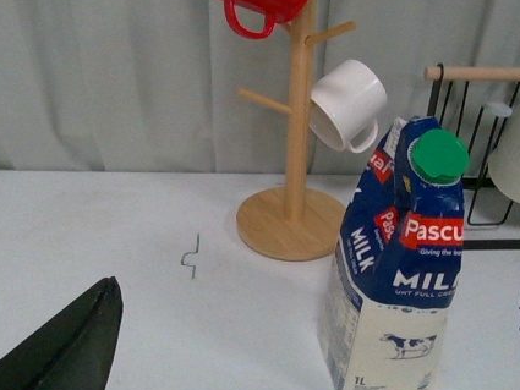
<question>How far to the side of the end effector does the milk lie?
[A] 66 mm right
[B] 66 mm left</question>
<answer>[A] 66 mm right</answer>
<question>Robot, how far forward along the approach axis is the milk from your fingertips?
[A] 79 mm
[B] 143 mm</question>
<answer>[B] 143 mm</answer>
